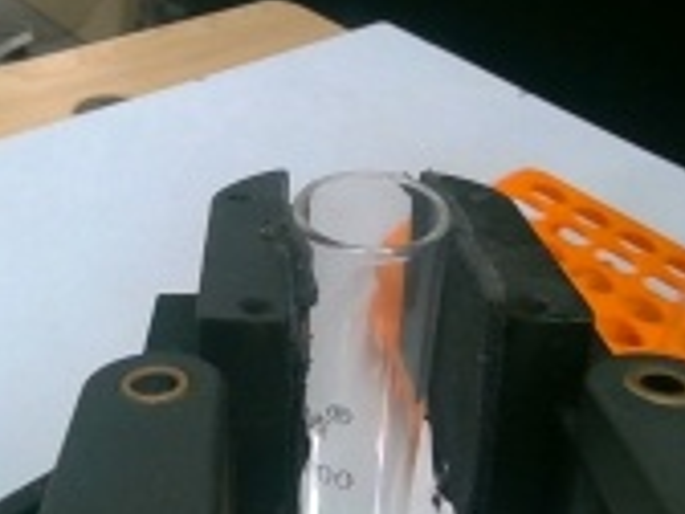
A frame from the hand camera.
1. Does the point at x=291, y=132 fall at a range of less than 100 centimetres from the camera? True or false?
True
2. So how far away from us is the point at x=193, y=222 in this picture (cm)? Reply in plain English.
That's 41.8 centimetres.
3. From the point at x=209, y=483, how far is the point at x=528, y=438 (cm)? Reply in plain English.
Somewhere around 3.4 centimetres.
